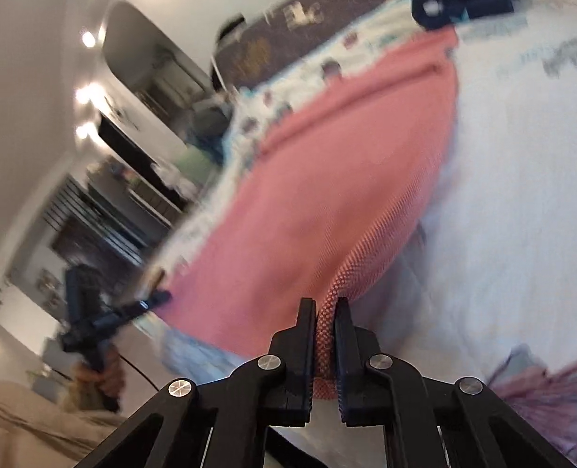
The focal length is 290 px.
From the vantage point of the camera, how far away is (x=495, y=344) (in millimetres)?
92

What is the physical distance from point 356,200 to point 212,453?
0.196 m

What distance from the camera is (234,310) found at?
259mm

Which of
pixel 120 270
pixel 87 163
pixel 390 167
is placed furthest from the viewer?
pixel 120 270

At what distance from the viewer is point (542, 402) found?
0.062 m

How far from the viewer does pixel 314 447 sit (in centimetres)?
13.5

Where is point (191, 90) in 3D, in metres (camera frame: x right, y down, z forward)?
(-1.461, -2.043, 3.686)

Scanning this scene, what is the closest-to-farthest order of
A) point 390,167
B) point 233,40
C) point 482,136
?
point 482,136 < point 390,167 < point 233,40

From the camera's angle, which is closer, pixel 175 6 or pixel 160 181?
pixel 175 6

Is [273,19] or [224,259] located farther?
[273,19]

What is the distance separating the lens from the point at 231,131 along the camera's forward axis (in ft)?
4.547

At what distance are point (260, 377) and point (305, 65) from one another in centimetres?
123.4

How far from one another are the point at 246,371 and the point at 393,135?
0.234 m

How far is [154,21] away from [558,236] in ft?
8.434

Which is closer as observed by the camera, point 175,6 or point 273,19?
point 273,19

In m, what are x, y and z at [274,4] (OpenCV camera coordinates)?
(-0.123, -1.250, 1.231)

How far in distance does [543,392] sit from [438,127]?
19.7 centimetres

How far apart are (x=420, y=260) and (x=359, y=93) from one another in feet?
1.094

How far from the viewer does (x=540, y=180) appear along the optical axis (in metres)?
0.108

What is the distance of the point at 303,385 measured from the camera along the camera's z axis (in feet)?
0.263

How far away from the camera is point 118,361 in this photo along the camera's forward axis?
0.340m

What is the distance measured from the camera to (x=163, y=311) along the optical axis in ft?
1.286

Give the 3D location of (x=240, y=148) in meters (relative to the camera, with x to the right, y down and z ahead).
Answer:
(-0.238, -0.411, 1.358)
